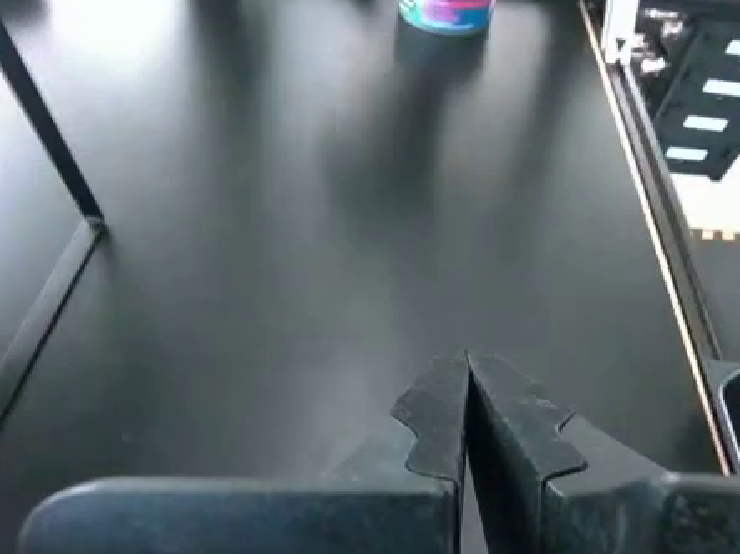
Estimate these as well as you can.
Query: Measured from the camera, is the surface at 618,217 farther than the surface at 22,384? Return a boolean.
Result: True
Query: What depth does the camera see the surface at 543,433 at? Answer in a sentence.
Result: Along the camera's viewing axis, the surface at 543,433 is 67 millimeters out.
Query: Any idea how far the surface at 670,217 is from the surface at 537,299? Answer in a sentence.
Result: The estimated distance from the surface at 537,299 to the surface at 670,217 is 115 millimeters.
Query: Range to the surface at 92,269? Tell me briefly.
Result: The surface at 92,269 sits 281 millimeters from the camera.
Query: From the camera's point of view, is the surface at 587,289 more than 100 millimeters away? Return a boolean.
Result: True
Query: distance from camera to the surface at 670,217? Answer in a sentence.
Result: The picture puts the surface at 670,217 at a depth of 316 millimeters.
